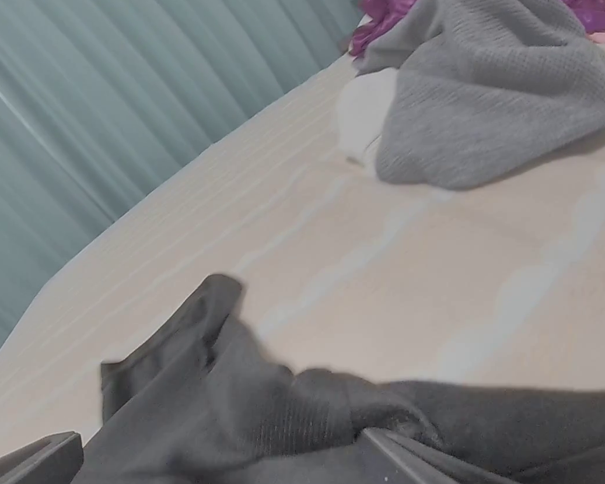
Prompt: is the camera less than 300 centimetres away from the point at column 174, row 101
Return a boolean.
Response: true

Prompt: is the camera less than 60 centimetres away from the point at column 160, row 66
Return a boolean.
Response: false

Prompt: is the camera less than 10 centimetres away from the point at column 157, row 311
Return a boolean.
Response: false

